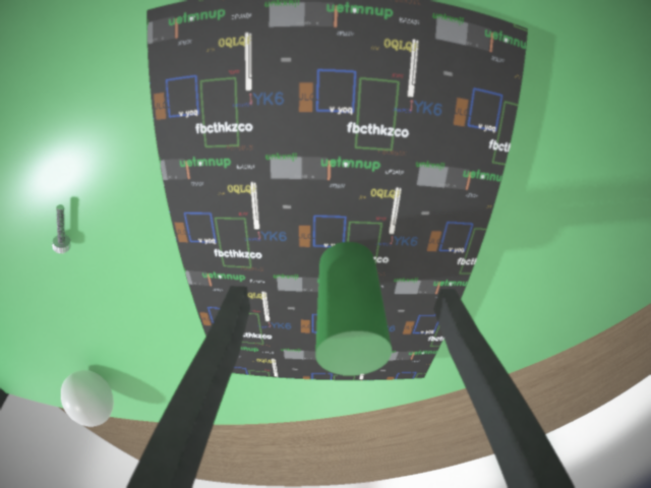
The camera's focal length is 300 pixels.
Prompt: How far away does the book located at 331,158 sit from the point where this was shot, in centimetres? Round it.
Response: 11 cm

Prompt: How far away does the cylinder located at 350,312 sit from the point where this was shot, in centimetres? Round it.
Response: 10 cm

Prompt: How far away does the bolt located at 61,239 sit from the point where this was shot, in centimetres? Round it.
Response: 15 cm

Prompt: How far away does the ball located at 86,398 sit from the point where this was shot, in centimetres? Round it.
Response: 22 cm

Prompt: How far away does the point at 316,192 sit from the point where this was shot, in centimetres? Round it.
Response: 12 cm

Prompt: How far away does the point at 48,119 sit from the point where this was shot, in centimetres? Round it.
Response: 11 cm

